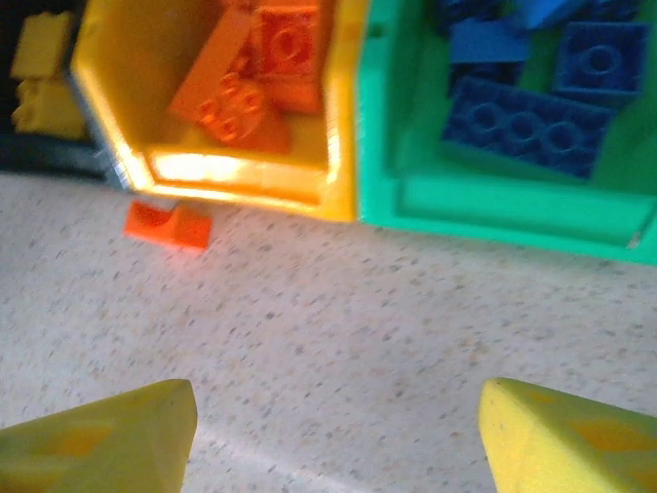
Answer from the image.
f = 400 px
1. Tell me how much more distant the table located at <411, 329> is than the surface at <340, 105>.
Roughly 5.3 centimeters.
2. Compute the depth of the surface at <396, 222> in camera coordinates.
Roughly 16.9 centimeters.
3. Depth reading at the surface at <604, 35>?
Roughly 17.0 centimeters.
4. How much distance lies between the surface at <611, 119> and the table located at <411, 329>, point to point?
Roughly 12.3 centimeters.
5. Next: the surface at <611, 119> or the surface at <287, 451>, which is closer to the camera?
The surface at <611, 119>.
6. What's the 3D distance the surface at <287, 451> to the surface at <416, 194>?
Roughly 14.2 centimeters.
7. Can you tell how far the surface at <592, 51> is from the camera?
Roughly 17.0 centimeters.
